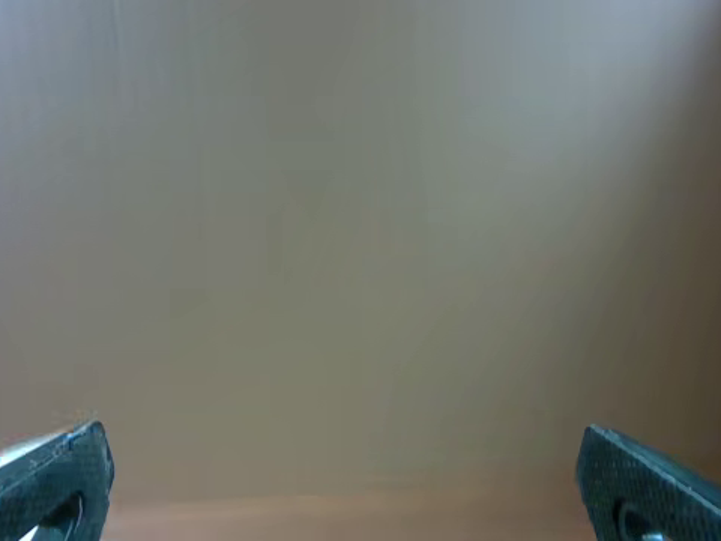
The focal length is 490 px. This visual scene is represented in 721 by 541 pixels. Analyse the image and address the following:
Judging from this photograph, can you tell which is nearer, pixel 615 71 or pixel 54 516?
pixel 54 516

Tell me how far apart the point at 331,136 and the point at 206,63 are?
0.573 feet

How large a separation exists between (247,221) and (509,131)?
339 mm

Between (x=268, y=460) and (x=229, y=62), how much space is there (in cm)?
50.6

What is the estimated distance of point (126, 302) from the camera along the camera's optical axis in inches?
24.45

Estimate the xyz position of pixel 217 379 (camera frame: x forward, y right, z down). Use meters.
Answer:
(0.629, -0.186, 0.141)

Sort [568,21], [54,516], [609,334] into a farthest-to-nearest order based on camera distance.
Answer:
1. [609,334]
2. [568,21]
3. [54,516]

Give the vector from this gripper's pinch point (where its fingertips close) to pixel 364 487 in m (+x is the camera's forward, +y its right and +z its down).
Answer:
(0.544, 0.006, 0.250)

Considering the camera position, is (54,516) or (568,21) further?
(568,21)

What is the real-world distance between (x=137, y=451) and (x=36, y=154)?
40.4cm

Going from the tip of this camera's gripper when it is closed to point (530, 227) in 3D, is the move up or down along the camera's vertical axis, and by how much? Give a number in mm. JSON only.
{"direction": "up", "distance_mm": 87}

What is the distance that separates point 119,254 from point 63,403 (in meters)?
0.216

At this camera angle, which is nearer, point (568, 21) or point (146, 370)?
point (568, 21)

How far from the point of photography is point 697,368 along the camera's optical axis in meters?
0.611

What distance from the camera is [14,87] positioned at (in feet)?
1.953

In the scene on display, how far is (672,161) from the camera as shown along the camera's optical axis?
58.3 cm

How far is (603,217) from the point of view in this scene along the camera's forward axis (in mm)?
593

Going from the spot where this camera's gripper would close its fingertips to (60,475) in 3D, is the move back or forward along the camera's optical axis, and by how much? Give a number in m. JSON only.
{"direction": "back", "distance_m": 0.018}

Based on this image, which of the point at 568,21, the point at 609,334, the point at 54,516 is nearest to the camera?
the point at 54,516

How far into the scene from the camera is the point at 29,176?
0.607m

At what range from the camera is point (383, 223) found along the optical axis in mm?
602

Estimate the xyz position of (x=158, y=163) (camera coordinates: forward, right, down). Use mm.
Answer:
(601, -251, -133)

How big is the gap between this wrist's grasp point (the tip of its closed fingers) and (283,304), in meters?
0.530

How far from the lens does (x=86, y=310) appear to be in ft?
2.045

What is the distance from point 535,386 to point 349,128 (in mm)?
399

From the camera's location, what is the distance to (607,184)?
0.588m

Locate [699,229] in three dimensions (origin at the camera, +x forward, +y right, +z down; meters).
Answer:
(0.591, 0.413, -0.050)
